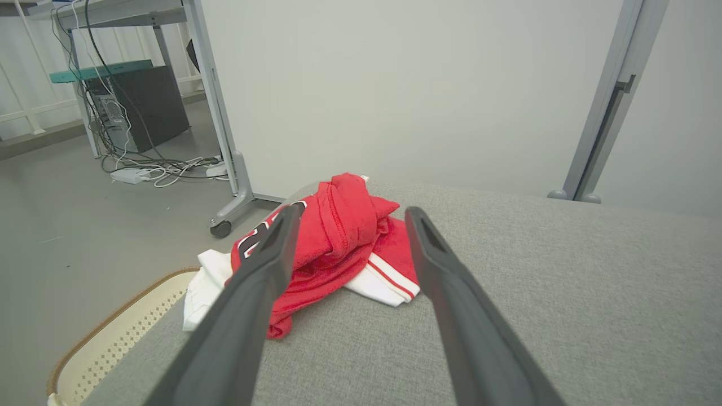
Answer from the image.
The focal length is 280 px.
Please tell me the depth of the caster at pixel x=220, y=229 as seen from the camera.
Roughly 96.5 cm.
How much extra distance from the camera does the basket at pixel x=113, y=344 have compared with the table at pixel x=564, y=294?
Roughly 26.2 cm.
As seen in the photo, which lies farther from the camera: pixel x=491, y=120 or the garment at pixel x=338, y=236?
Pixel x=491, y=120.
